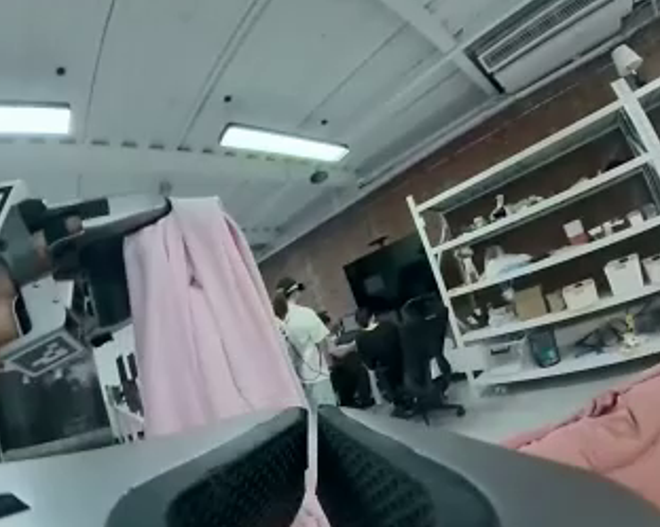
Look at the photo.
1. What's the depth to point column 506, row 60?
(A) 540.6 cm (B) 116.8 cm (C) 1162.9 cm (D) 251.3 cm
(D)
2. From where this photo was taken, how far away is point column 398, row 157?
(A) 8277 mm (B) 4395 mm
(B)
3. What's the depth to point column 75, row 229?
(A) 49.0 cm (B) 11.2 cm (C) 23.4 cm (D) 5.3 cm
(C)
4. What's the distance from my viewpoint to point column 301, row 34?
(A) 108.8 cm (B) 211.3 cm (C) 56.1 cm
(B)
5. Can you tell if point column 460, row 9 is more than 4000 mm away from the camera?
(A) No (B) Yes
(A)
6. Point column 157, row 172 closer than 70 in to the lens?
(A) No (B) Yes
(A)
